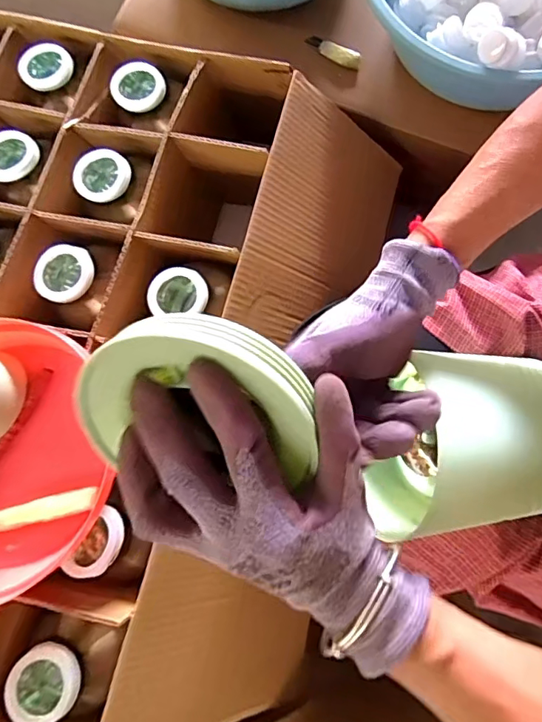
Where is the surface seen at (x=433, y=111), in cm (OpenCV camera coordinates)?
(24.2, -37.1, 62.4)

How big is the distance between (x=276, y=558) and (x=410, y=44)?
55.9 cm

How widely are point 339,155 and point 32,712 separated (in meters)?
0.614

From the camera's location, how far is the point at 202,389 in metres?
0.245

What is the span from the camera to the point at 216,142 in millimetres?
528

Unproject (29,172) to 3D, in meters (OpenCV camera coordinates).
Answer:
(-0.267, -0.231, 0.600)

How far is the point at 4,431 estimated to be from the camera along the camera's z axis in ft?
1.723

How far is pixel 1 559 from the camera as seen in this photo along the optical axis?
0.535 m

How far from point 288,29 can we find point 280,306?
0.471 metres

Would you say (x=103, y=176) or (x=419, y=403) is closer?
(x=419, y=403)

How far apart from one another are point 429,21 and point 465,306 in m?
0.396

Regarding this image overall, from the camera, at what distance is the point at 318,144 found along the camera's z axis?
0.556 meters

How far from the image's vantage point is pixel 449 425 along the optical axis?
1.050 ft

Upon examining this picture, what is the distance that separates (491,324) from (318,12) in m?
0.578

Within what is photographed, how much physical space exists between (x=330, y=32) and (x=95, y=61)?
13.33 inches

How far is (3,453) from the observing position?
21.13 inches

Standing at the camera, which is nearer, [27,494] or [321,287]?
[27,494]

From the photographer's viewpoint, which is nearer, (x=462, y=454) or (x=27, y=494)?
(x=462, y=454)

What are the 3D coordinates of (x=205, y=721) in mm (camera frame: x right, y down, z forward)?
(-44, 326, 564)

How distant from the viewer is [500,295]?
40.9cm

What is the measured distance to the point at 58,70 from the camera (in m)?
0.591

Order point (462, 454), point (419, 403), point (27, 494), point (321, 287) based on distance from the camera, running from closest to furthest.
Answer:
point (419, 403) < point (462, 454) < point (27, 494) < point (321, 287)

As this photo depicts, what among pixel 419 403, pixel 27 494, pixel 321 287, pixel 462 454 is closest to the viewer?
pixel 419 403
